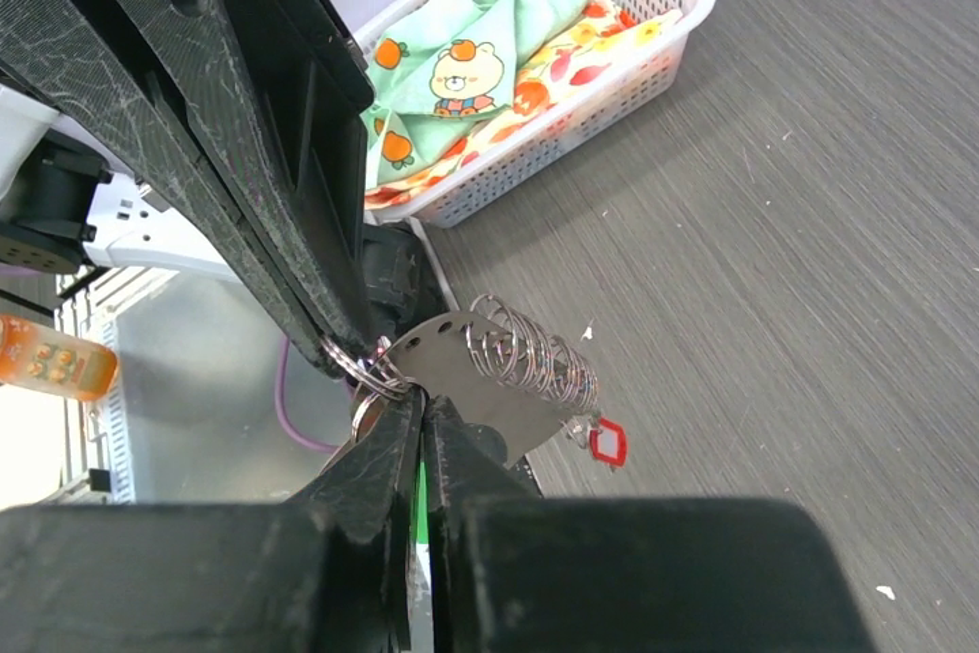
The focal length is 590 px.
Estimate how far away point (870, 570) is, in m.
0.401
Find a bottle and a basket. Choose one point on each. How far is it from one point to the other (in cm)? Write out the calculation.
Bottle: pixel (14, 353), depth: about 67.0 cm
Basket: pixel (638, 78), depth: about 52.3 cm
Difference in the image plane: about 71.1 cm
Depth difference = 67.0 - 52.3 = 14.7 cm
Total distance = sqrt(difference in the image plane^2 + depth difference^2) = sqrt(71.1^2 + 14.7^2) = 72.6 cm
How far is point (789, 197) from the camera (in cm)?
49.8
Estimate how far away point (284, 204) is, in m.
0.121
